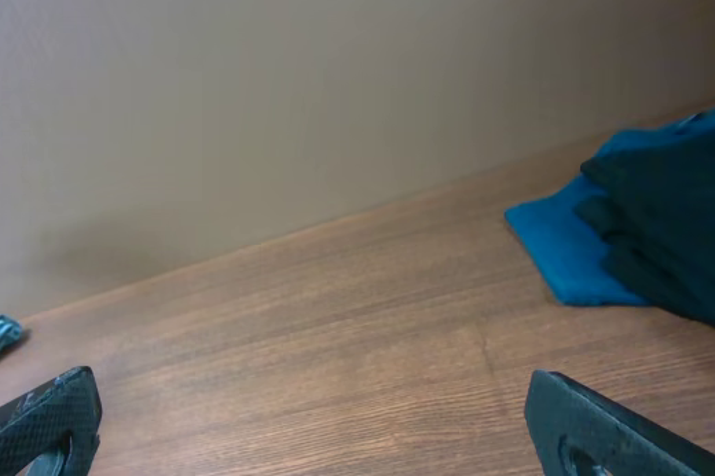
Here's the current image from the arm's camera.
1. Could you estimate how far the black garment seen at x=679, y=216 is from the camera?
31.3 cm
2. Which direction and how far sideways to align the fingertips with the black garment seen at x=679, y=216?
right 25.1 cm
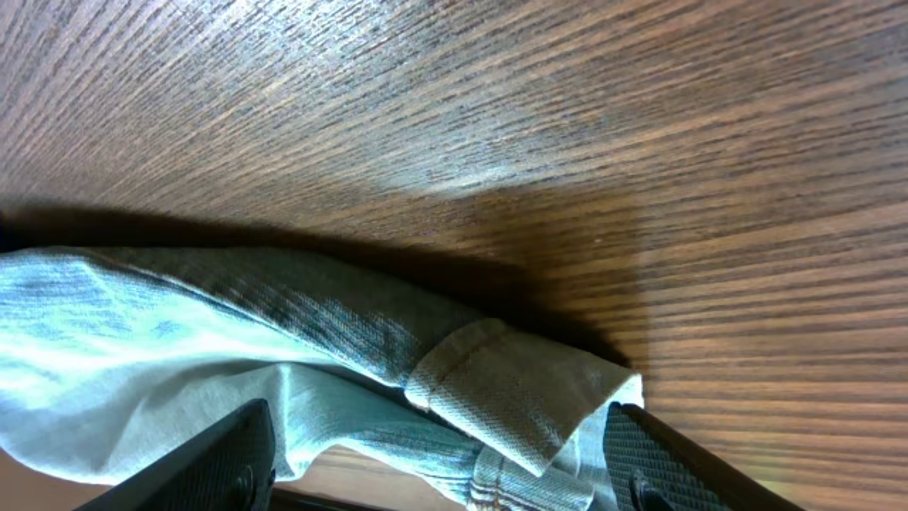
3. Could you estimate how far the denim seen at x=156, y=334 is from the camera?
16.2 cm
4. Which direction and how far sideways to align the fingertips with the denim seen at x=156, y=334?
left 10.4 cm
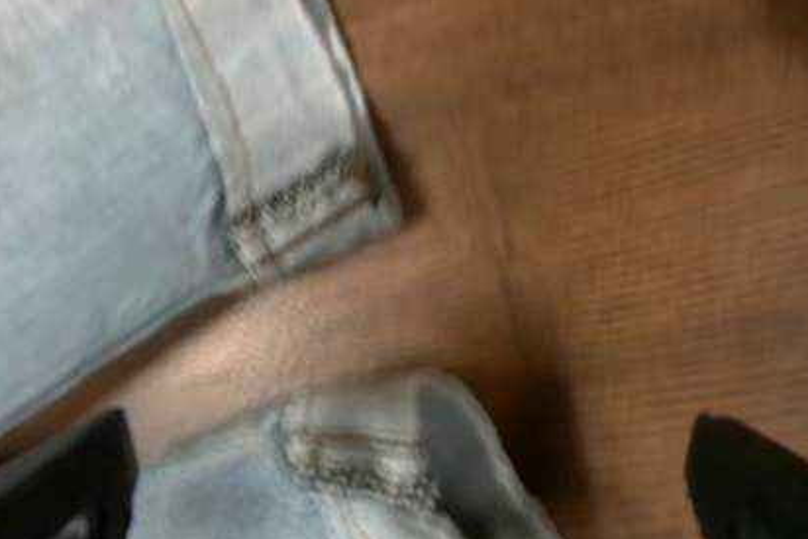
5. Could you estimate how far the denim seen at x=93, y=159 is from the camera?
16.6 cm
6. Which direction and how far sideways to align the fingertips with the denim seen at x=93, y=159?
left 8.7 cm
